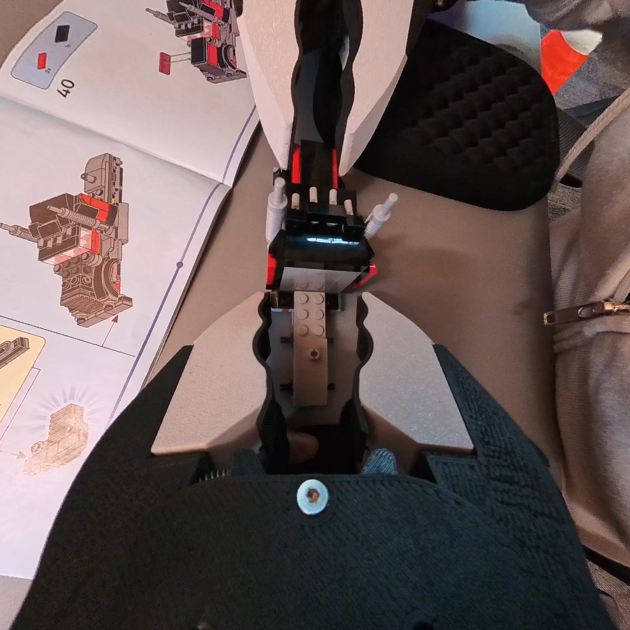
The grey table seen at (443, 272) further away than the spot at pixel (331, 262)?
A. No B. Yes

B

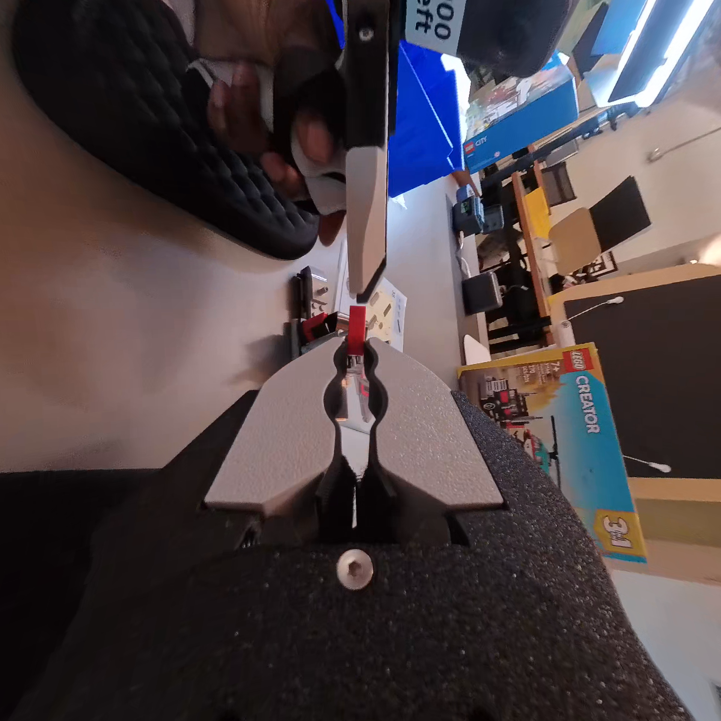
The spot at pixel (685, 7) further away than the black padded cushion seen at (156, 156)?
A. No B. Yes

B

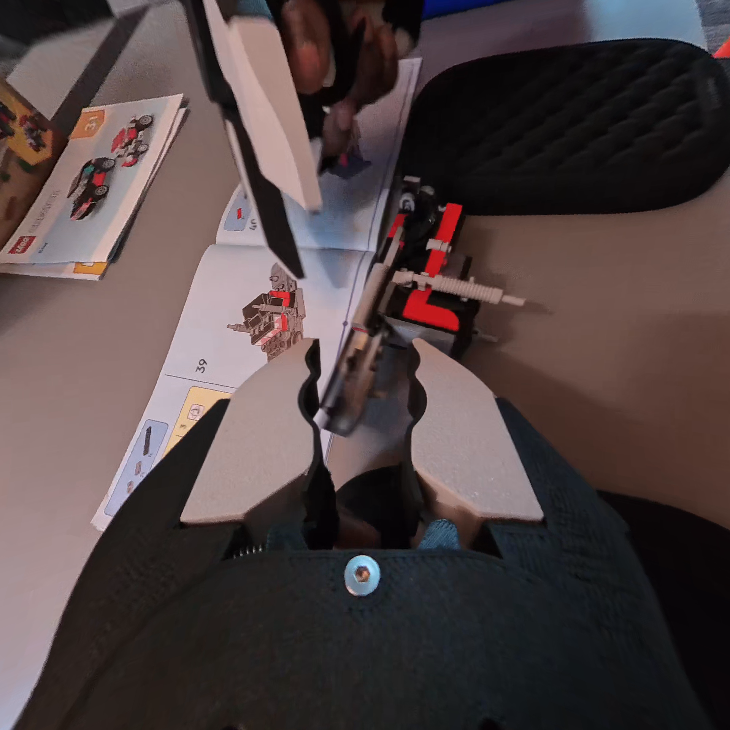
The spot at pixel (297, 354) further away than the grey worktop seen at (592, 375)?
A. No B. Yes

A

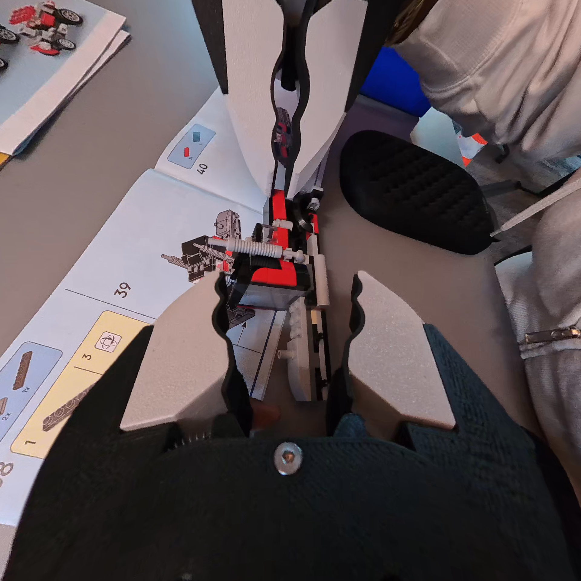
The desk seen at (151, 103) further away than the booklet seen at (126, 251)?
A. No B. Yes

B

